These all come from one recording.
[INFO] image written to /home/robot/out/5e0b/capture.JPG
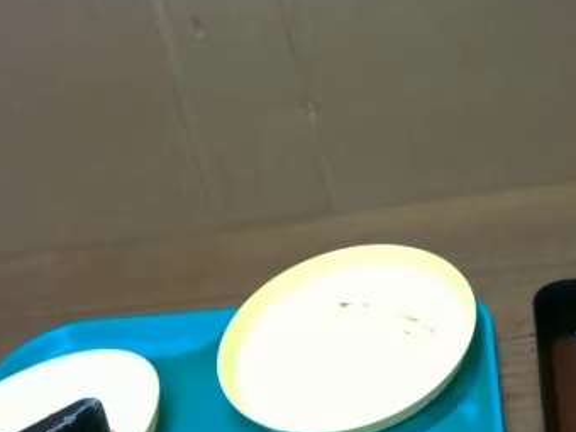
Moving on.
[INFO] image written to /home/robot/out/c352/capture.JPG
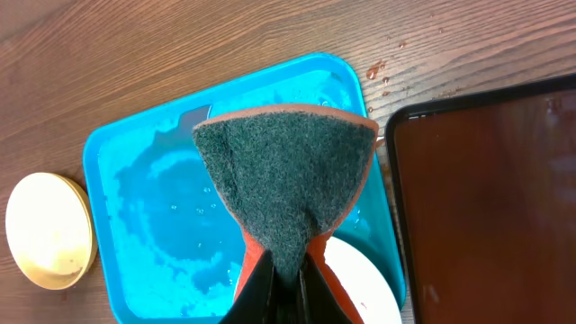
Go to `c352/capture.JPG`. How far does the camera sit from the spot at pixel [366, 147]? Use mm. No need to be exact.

~89 millimeters

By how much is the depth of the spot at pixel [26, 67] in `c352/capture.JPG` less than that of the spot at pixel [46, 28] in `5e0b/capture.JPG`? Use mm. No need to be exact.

167 millimeters

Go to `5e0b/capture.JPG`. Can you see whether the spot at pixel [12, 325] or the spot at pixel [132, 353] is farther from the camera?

the spot at pixel [12, 325]

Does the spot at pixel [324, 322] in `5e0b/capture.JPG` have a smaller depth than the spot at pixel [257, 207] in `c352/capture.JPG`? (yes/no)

no

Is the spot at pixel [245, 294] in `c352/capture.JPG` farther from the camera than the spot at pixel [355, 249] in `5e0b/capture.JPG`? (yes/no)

no

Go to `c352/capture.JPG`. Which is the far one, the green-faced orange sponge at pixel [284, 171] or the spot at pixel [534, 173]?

the spot at pixel [534, 173]

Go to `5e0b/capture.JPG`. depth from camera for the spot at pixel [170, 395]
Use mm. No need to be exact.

~422 millimeters

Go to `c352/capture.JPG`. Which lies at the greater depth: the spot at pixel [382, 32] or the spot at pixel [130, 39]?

the spot at pixel [130, 39]

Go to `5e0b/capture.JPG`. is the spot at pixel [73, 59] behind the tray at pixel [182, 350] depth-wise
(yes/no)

yes

